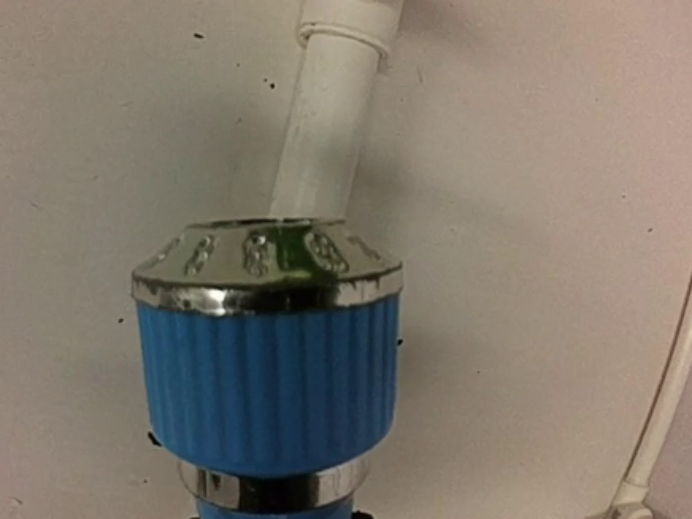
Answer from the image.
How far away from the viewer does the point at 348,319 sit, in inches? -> Approx. 2.6 inches
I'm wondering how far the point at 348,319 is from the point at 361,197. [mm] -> Approx. 154 millimeters
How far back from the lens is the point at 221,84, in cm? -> Approx. 17.7 centimeters
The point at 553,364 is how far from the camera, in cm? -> Approx. 30.9 centimeters
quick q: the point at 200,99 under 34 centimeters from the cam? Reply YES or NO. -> YES
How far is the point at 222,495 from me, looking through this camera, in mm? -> Approx. 66 millimeters
